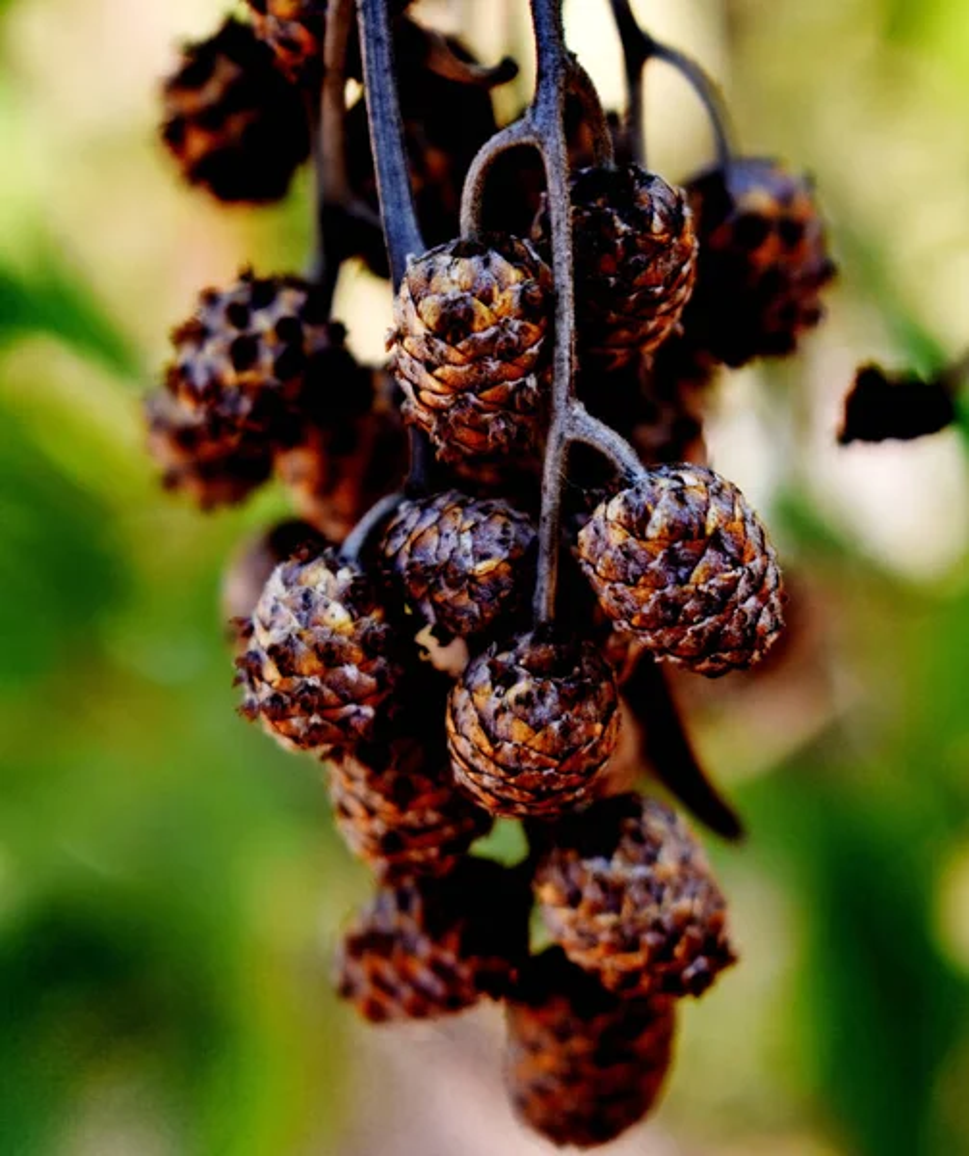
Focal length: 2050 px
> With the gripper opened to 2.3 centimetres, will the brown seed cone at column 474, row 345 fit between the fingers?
Yes
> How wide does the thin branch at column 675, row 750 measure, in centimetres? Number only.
0.4
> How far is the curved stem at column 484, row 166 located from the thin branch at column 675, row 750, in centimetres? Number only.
5.2
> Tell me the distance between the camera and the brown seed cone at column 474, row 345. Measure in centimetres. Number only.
12.7
